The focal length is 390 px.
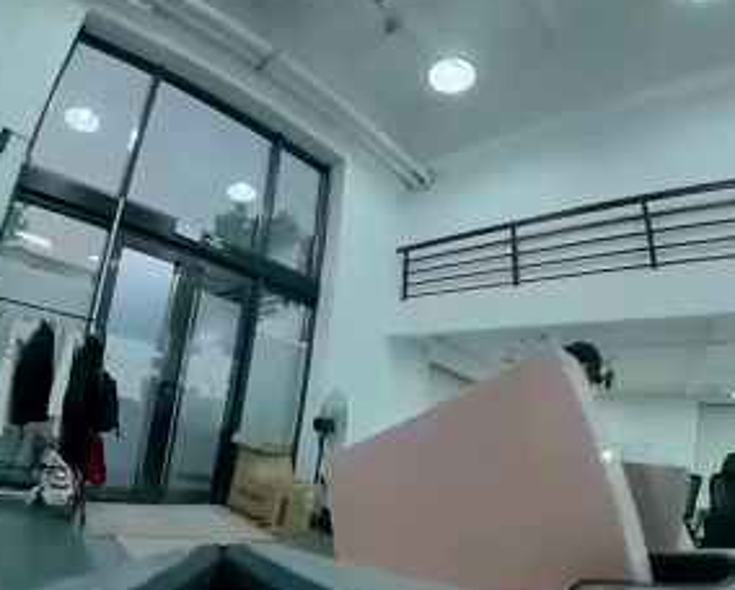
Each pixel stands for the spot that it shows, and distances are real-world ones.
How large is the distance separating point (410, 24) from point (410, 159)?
1823 millimetres

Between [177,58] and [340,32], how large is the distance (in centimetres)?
203.6

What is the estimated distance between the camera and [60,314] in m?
2.41

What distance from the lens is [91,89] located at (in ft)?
9.73

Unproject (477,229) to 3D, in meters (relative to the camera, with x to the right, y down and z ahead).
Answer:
(1.454, -0.865, 5.465)

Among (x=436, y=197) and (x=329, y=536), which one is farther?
(x=436, y=197)

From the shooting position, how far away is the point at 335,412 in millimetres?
4124

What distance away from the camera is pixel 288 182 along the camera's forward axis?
499.3 centimetres

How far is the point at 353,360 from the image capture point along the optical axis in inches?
193.67

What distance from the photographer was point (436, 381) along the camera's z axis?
661.4 cm

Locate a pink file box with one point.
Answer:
(482, 500)

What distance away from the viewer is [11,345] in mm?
1807

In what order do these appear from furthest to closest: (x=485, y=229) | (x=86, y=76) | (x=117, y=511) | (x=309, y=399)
(x=485, y=229)
(x=309, y=399)
(x=86, y=76)
(x=117, y=511)

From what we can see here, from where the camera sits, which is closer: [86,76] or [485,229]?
[86,76]

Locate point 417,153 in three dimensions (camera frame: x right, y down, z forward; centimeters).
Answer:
(82.0, -211.8, 616.3)

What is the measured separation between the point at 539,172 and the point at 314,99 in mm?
2928

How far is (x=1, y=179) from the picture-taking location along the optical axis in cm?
202.3

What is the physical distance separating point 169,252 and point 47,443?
6.871ft
